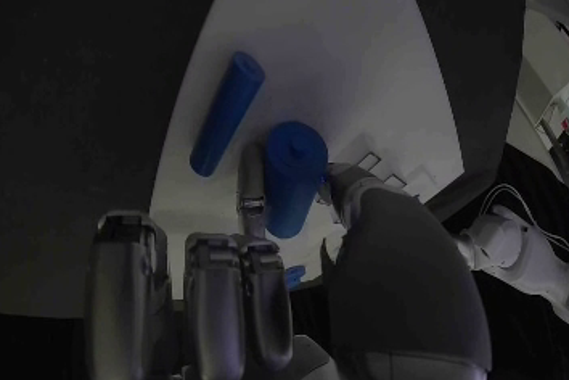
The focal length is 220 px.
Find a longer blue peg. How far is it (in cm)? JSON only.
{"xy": [227, 111], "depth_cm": 7.8}
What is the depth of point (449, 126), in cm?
16.9
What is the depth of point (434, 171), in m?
0.238
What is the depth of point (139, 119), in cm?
8.2
